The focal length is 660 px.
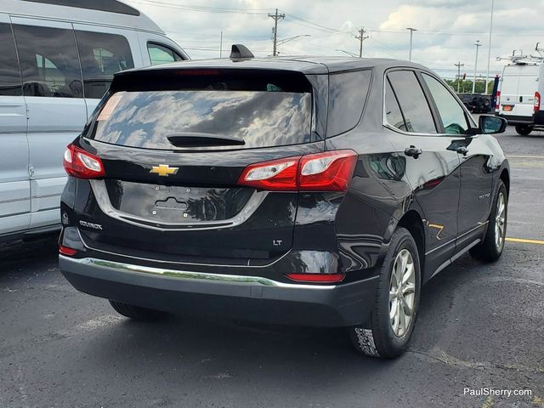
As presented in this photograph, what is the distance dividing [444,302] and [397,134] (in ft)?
5.34

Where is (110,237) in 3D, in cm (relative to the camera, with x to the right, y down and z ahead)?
(-87, 18, 353)

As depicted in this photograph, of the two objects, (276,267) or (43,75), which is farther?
(43,75)

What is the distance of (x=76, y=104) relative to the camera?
229 inches

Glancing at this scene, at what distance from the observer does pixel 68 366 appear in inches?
149

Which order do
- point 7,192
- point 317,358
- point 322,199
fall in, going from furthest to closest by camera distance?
point 7,192 > point 317,358 > point 322,199

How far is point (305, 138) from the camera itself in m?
3.29

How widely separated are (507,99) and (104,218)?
23.0m

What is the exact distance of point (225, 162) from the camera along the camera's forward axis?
3.25 metres

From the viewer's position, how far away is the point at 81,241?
365 cm

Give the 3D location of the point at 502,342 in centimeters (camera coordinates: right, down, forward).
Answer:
(144, 87, 412)

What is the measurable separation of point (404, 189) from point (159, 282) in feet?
4.86

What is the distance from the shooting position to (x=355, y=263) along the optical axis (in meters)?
3.30

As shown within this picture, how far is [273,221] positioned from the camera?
3.20 meters

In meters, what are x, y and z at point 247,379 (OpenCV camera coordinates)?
(-0.13, 0.96, 3.60)

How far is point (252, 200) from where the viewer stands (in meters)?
3.23

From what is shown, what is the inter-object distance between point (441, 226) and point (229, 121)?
5.95ft

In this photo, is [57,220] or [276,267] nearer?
[276,267]

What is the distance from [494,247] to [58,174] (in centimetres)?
390

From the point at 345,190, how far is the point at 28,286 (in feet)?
10.7

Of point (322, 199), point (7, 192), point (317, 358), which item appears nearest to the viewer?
point (322, 199)

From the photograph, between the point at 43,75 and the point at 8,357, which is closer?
the point at 8,357

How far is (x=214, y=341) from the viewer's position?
413 centimetres
